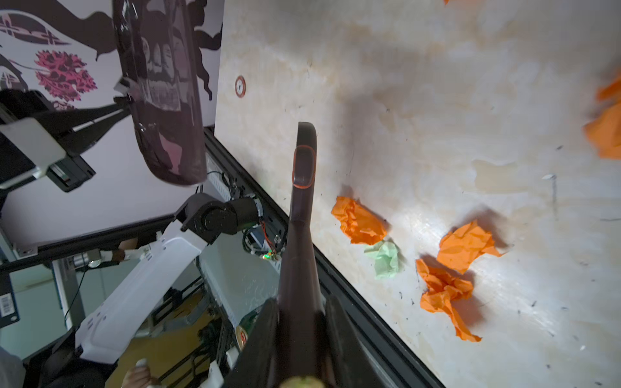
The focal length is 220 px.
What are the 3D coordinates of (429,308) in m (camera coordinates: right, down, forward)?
(0.141, 0.129, 0.240)

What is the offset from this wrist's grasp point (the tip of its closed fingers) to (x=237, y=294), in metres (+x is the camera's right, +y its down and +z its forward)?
(-0.189, 0.258, 0.557)

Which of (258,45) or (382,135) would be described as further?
(258,45)

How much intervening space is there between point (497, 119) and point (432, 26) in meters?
0.101

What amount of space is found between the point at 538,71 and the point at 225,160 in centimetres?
55.1

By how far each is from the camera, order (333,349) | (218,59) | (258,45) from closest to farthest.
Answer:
(333,349) → (258,45) → (218,59)

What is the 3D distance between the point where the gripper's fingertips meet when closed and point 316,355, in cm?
3.1

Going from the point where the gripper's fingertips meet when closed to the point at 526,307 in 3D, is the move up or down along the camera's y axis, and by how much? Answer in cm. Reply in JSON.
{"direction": "down", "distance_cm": 5.1}

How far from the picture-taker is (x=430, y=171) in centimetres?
23.0

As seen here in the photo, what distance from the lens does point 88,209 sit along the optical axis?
56.1cm

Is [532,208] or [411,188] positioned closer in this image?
[532,208]

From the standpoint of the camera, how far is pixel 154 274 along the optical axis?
0.343m

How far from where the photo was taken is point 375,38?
0.812 ft

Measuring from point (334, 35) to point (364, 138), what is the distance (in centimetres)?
13.3

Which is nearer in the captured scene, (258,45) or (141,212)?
(258,45)

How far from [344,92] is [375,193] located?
5.14 inches

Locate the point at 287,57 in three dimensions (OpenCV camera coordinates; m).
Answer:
(-0.023, -0.193, 0.352)

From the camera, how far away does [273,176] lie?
43.0 cm

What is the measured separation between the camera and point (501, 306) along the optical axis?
0.672ft

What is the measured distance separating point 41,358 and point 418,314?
506mm

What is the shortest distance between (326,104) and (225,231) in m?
0.270

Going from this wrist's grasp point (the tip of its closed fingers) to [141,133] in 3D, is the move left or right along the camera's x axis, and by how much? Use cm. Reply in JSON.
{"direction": "left", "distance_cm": 17.4}

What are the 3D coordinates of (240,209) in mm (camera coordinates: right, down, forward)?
(-119, 45, 424)

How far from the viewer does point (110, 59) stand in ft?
1.466

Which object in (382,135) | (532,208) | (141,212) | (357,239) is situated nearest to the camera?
(532,208)

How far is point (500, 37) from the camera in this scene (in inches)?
6.95

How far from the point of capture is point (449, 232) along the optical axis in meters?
0.222
